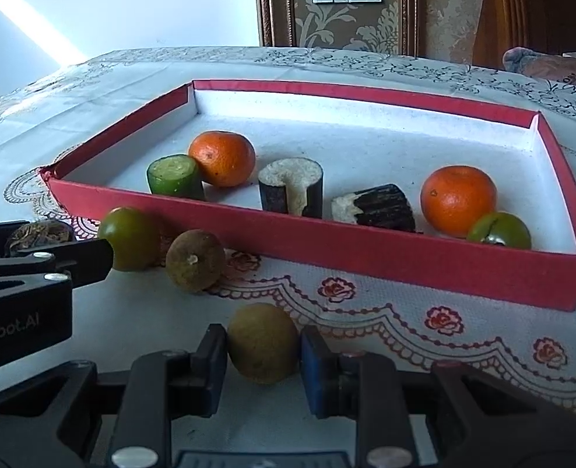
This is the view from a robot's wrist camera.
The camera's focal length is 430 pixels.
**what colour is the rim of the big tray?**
dark red

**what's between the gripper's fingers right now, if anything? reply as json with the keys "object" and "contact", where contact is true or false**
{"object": "round tan fruit-like item", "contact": true}

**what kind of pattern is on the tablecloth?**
floral, with scrolling lines

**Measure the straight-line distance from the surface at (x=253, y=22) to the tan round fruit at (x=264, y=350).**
approx 38.0 inches

